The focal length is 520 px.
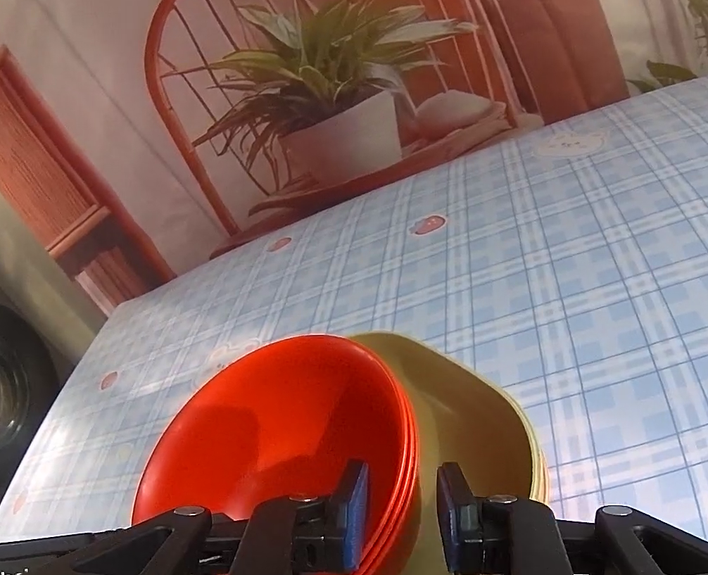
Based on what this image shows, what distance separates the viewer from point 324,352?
18.1cm

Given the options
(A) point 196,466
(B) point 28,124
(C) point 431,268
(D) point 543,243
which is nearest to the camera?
(A) point 196,466

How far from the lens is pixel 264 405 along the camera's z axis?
194 mm

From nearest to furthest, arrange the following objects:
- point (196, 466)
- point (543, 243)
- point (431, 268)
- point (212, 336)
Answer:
point (196, 466) → point (543, 243) → point (431, 268) → point (212, 336)

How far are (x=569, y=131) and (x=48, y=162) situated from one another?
67.8 cm

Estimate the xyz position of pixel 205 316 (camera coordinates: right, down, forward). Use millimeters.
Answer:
(-144, 26, 496)

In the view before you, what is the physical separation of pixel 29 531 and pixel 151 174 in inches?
18.60

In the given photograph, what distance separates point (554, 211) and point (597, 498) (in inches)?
8.44

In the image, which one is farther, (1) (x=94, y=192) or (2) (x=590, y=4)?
(1) (x=94, y=192)

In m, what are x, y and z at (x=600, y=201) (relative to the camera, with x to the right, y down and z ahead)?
(0.162, -0.061, 0.320)

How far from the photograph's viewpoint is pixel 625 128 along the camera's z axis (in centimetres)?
38.1

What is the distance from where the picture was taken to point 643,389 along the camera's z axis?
0.655ft

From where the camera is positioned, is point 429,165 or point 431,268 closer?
point 431,268

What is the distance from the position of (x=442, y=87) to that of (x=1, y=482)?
1.329 metres

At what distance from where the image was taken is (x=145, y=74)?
0.582 metres

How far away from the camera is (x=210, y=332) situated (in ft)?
1.510

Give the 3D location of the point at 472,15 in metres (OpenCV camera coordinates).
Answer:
(0.122, -0.302, 0.513)

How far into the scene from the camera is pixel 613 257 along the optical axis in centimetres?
27.3

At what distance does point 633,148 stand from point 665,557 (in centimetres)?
36.0

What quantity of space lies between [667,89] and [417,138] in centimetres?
29.2

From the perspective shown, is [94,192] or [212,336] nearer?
[212,336]

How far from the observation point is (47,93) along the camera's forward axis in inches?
23.51

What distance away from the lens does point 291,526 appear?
81 millimetres
